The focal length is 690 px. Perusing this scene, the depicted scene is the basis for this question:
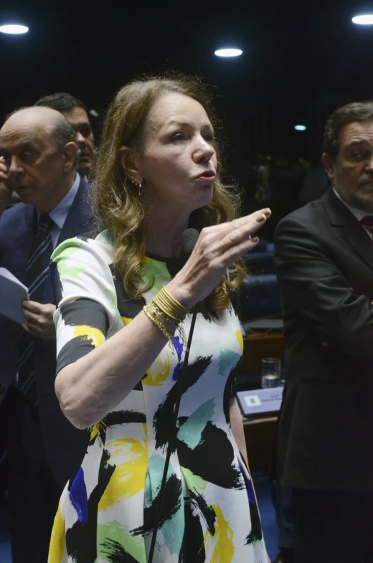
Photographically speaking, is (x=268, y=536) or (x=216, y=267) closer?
(x=216, y=267)

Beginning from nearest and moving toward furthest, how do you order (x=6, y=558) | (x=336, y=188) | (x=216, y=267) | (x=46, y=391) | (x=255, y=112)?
(x=216, y=267)
(x=46, y=391)
(x=336, y=188)
(x=6, y=558)
(x=255, y=112)

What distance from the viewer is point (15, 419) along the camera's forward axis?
2.13 m

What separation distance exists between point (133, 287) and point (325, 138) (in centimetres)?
145

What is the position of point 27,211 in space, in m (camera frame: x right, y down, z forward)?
(-0.51, -0.23, 2.22)

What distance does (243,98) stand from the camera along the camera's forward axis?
3762mm

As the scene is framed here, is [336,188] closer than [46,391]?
No

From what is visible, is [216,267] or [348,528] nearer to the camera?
[216,267]

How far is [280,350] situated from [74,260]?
2.68m

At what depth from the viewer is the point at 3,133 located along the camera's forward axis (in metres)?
2.21

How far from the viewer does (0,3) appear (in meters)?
3.20

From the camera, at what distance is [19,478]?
214cm

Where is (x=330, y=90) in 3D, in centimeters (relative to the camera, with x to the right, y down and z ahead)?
(82, -108, 389)

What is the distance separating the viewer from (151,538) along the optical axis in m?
1.18

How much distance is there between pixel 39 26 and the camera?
336 centimetres

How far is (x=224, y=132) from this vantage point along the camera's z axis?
383 cm

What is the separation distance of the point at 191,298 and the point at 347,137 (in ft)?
4.97

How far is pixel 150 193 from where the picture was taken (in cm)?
140

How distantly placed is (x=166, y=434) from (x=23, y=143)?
126cm

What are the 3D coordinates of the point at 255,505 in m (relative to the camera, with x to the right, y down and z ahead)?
(0.14, 0.45, 1.37)

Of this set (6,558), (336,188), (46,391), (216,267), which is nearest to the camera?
(216,267)

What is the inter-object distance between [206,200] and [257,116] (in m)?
2.71

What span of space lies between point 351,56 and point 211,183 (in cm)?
280
